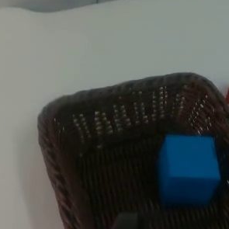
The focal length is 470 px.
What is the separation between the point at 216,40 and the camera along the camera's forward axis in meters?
0.673

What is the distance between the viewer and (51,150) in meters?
0.450

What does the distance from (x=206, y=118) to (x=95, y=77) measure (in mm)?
169

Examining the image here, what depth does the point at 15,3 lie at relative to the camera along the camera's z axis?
695mm

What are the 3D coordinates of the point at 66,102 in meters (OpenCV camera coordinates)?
(-0.049, -0.012, 0.490)

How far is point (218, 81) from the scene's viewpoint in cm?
61.5

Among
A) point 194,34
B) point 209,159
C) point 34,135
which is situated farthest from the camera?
point 194,34

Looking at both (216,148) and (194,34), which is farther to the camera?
(194,34)

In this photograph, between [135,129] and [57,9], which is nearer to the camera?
[135,129]

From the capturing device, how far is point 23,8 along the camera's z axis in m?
0.706

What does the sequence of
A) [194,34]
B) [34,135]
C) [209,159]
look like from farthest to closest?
[194,34] > [34,135] > [209,159]

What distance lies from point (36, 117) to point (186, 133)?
0.175 m

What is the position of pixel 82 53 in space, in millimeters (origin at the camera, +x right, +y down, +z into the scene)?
(-42, -82, 641)

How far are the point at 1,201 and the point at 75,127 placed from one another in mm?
103

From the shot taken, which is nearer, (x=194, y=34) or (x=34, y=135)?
(x=34, y=135)

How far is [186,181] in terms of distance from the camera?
438 mm

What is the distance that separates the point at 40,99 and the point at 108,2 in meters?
0.218

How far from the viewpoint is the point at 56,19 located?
0.688 meters

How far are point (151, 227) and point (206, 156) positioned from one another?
88 mm

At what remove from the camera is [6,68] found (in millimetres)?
616

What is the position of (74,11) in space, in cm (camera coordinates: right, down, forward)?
(-5.8, -15.0, 70.1)

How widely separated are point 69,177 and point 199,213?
0.448ft

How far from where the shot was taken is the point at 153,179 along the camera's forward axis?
498mm
